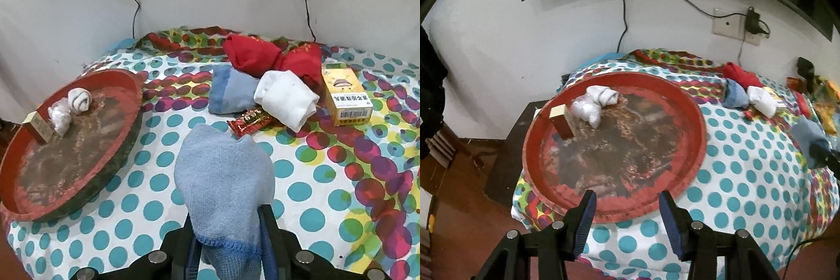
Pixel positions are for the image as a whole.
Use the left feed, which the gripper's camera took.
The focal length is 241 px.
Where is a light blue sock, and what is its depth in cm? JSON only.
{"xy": [223, 174], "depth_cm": 10.6}
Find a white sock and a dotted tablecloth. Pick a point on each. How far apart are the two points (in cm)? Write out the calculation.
White sock: at (286, 100), depth ≈ 24.9 cm
Dotted tablecloth: at (309, 197), depth ≈ 22.6 cm
Difference across the image ≈ 10.2 cm
Depth difference = 24.9 − 22.6 = 2.3 cm
Distance = √(difference across the image² + depth difference²) = √(10.2² + 2.3²) = 10.5 cm
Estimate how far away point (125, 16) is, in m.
0.47
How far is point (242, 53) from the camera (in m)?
0.29
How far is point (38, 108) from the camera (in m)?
0.39
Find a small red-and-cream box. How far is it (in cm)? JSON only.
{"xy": [40, 125], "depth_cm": 34.4}
